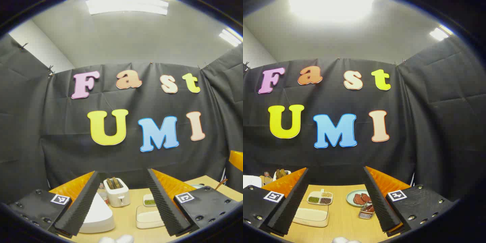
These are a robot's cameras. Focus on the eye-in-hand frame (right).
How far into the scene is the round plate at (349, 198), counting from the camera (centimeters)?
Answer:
Estimated at 50.3 cm.
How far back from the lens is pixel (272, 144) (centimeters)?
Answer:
Roughly 61.3 cm.
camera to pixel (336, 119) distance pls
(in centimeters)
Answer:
83.3 cm from the camera.
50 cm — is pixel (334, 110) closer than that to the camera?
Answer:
no
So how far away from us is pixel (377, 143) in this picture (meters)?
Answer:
It's roughly 0.917 m from the lens.
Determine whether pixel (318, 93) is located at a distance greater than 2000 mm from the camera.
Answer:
no
